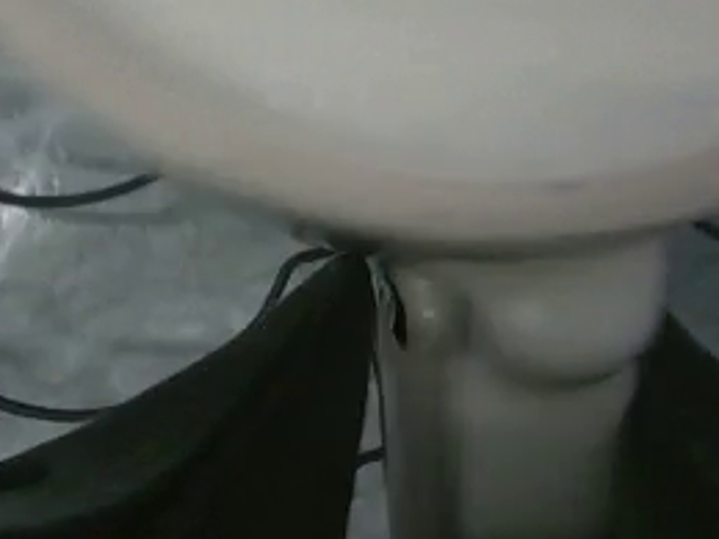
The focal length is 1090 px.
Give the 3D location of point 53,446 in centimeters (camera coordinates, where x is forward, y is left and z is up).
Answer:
(9.1, 2.3, -1.3)

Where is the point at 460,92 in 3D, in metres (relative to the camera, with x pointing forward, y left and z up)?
(0.085, -0.008, 0.014)

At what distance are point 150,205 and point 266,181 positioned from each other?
125 mm

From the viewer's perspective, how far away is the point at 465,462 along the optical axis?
113mm

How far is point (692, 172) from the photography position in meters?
0.086

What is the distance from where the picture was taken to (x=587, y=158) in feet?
0.281

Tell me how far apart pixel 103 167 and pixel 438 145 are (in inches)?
5.21

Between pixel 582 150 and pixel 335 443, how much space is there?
0.184 feet

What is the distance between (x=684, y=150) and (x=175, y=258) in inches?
5.35

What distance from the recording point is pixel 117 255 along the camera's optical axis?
0.207 m

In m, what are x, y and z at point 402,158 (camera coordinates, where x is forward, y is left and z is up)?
(0.085, -0.003, 0.009)

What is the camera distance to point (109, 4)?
0.278 ft

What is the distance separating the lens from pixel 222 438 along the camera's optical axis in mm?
89

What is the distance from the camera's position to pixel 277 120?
85mm

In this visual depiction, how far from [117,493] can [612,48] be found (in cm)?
4.9

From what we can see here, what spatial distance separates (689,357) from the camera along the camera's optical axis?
0.333 ft

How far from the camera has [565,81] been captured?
8.5 cm
